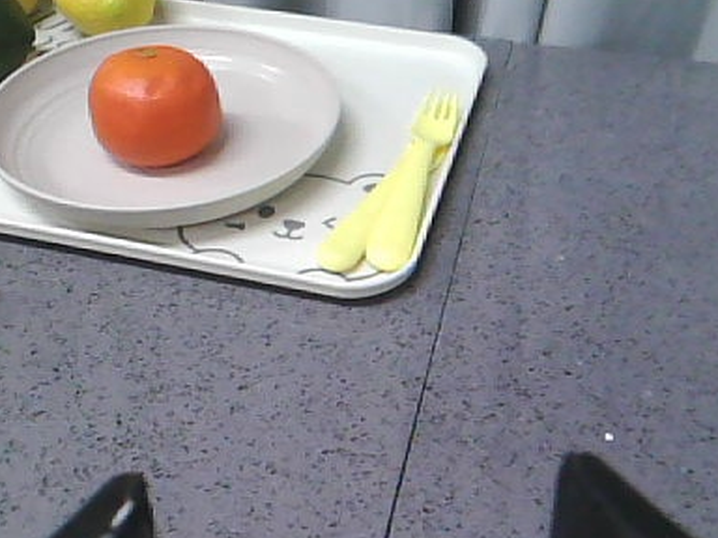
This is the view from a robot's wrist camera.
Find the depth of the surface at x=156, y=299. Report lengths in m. Roughly 0.434m.
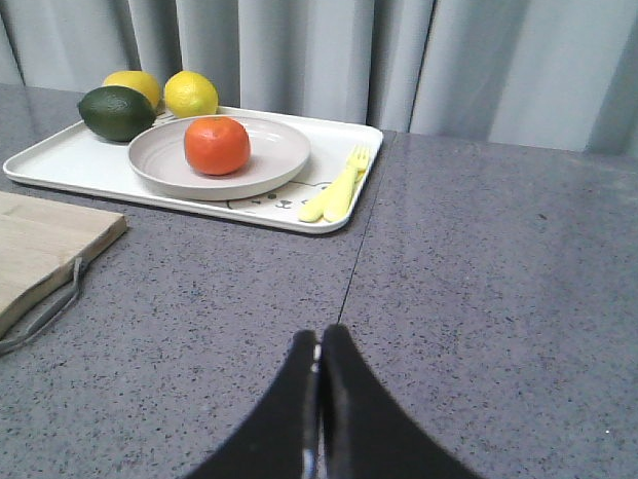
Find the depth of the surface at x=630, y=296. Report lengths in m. Roughly 0.407m.
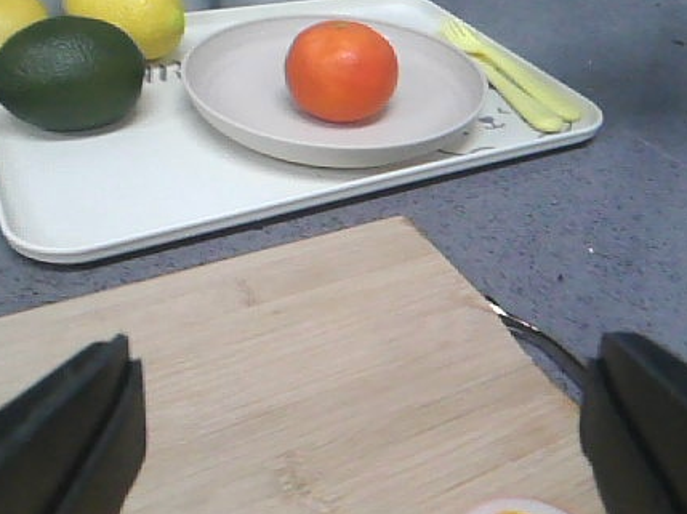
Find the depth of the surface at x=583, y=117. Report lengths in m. Roughly 0.522m.
